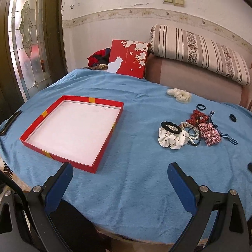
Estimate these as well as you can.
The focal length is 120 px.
[request] Depth of the red bow seen at (198, 116) from the viewer?
Options: 41.9 inches | 24.8 inches | 70.8 inches | 14.7 inches
[reply] 14.7 inches
[request] between the red flowered box lid seen at (128, 56) and the white floor seen at (75, 132) which is further from camera
Options: the red flowered box lid | the white floor
[reply] the red flowered box lid
[request] point (111, 78) or the red checked scrunchie seen at (210, 134) nearer to camera
Options: the red checked scrunchie seen at (210, 134) | point (111, 78)
[reply] the red checked scrunchie seen at (210, 134)
[request] Could you estimate how far the cream scrunchie seen at (179, 95) is from the camera?
Options: 19.6 inches | 30.5 inches
[reply] 19.6 inches
[request] If you measured straight from the cream scrunchie seen at (179, 95) to point (82, 144) with a ruler, what would you get?
Options: 18.1 inches | 12.4 inches
[reply] 18.1 inches
[request] Please give distance of the white floor seen at (75, 132) from the white spotted scrunchie seen at (172, 136).
Options: 6.8 inches | 10.4 inches | 15.9 inches
[reply] 10.4 inches
[request] Is point (167, 222) in front of point (34, 154), as seen from the camera?
Options: No | Yes
[reply] Yes
[request] distance from camera to point (82, 144)?
Options: 45.9 inches | 5.5 inches | 11.1 inches | 22.6 inches
[reply] 11.1 inches
